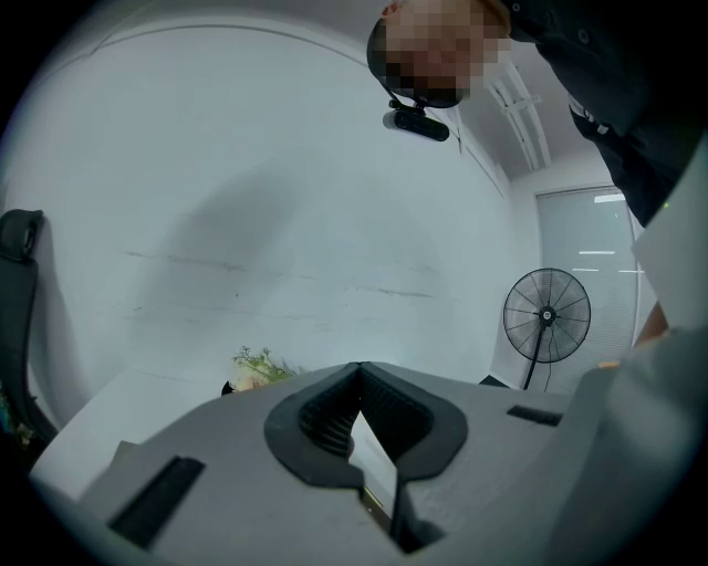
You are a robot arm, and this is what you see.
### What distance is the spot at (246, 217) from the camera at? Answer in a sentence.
The spot at (246, 217) lies at roughly 36.4 cm from the camera.

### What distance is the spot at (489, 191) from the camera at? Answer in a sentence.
The spot at (489, 191) lies at roughly 109.2 cm from the camera.

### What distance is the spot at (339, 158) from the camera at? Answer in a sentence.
The spot at (339, 158) lies at roughly 47.4 cm from the camera.

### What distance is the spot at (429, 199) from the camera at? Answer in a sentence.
The spot at (429, 199) lies at roughly 68.1 cm from the camera.

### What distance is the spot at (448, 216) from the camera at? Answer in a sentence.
The spot at (448, 216) lies at roughly 75.0 cm from the camera.

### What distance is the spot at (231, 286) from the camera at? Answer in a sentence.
The spot at (231, 286) lies at roughly 35.5 cm from the camera.

